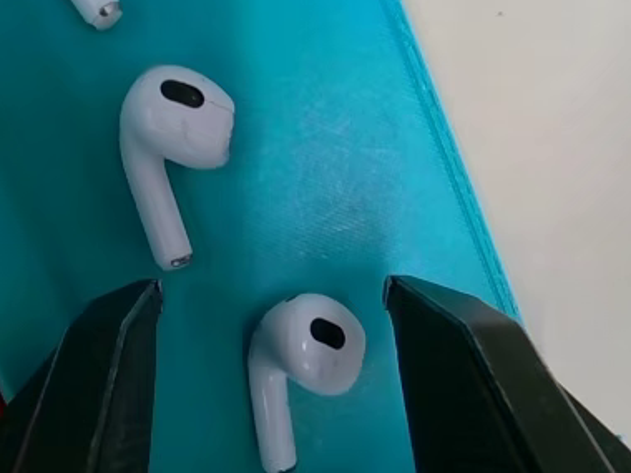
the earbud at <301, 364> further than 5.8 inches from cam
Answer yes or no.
no
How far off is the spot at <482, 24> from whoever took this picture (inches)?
4.7 inches
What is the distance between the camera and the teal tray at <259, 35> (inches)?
4.2 inches
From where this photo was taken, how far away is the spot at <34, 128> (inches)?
3.7 inches
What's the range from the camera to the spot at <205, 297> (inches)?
4.3 inches
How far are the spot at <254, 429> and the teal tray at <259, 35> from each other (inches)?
2.6 inches
